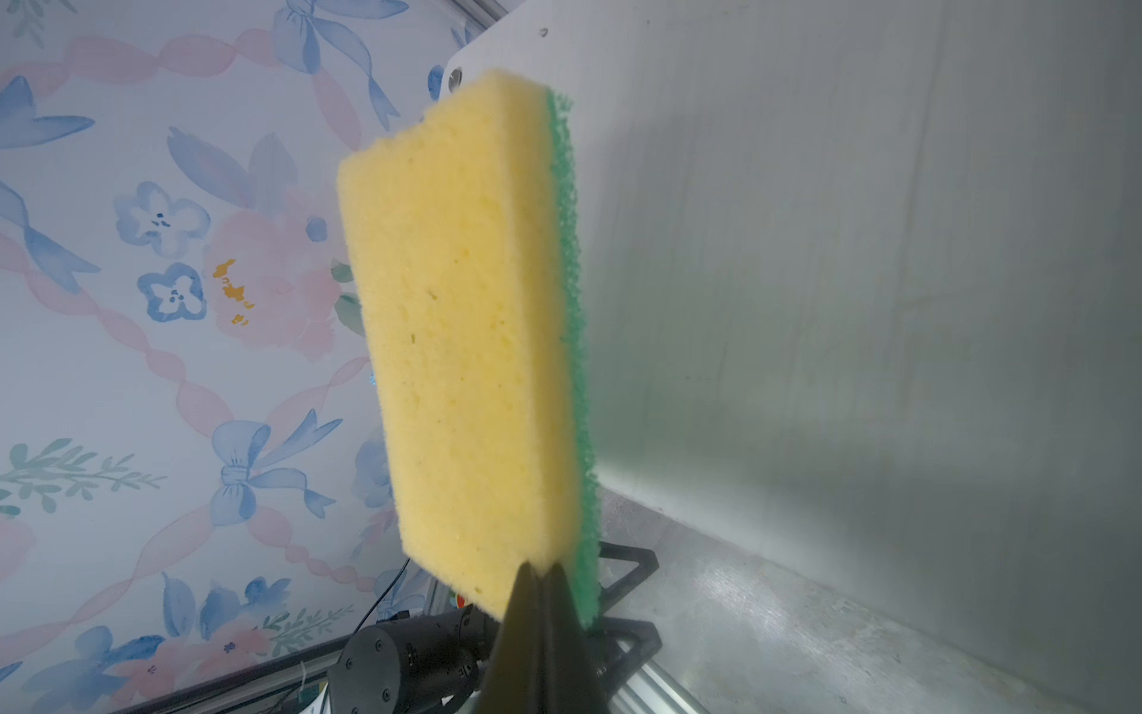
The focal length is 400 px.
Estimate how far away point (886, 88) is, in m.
0.089
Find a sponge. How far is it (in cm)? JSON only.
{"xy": [458, 194], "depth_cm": 8.8}
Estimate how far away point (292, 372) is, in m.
0.547
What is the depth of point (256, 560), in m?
0.575
